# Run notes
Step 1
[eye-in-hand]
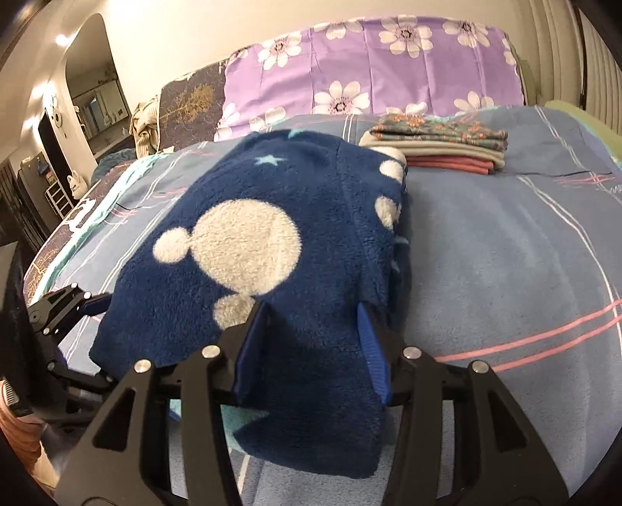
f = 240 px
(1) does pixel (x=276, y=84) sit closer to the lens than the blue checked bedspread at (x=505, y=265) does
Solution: Nope.
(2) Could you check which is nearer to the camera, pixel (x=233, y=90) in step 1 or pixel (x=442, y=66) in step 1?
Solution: pixel (x=442, y=66) in step 1
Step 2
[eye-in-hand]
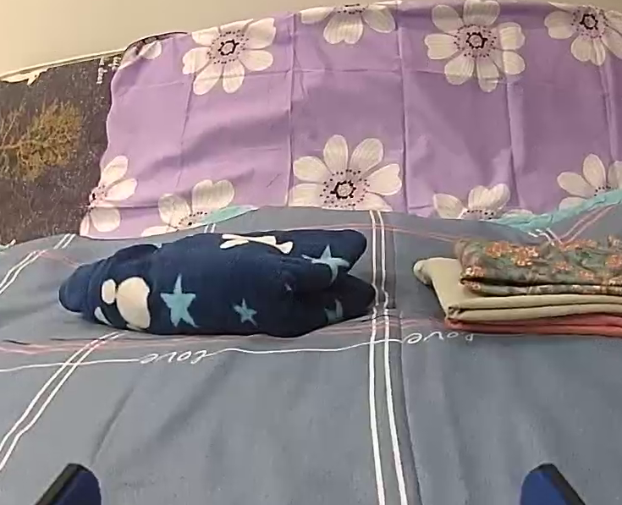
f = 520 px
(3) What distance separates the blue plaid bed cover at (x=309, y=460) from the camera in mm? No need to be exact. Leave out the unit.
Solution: 328
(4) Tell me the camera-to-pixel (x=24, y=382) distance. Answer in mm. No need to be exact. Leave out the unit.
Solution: 455
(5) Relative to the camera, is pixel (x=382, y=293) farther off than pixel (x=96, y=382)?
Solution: Yep.
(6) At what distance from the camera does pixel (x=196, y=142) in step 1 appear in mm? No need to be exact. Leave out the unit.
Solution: 1051
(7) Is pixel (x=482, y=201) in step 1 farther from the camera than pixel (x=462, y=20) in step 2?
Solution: Nope.
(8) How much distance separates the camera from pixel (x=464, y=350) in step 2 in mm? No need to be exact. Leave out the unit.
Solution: 431
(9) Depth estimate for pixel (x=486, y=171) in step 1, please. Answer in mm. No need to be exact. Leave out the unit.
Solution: 264
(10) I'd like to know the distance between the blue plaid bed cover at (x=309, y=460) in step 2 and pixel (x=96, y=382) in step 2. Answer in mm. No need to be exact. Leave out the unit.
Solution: 231
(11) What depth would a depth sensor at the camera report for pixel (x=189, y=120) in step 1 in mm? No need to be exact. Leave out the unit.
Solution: 1045
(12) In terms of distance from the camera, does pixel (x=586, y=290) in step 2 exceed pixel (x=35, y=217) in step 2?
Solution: Nope.
